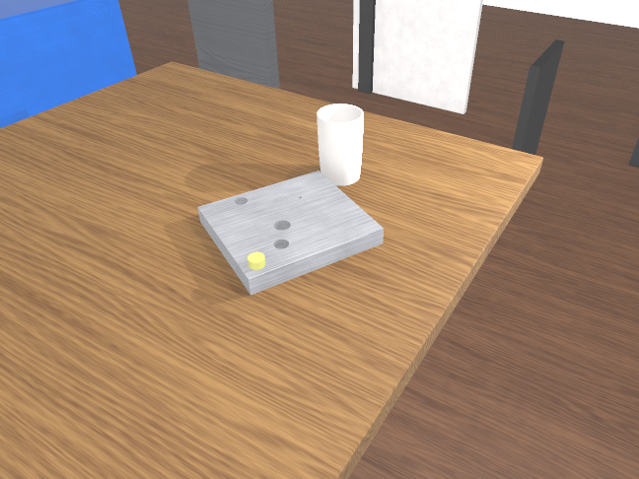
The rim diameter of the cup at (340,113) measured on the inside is 5.5 centimeters.
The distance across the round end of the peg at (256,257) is 1.8 centimeters.
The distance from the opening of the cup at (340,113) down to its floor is 9.1 centimeters.
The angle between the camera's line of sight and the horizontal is 38 degrees.
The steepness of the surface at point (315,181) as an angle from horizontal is 0 degrees.
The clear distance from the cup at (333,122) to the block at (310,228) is 0.9 centimeters.
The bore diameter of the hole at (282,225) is 1.9 centimeters.
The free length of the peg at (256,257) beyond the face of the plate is 1.0 centimeters.
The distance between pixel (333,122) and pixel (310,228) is 14.8 centimeters.
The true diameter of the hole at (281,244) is 1.7 centimeters.
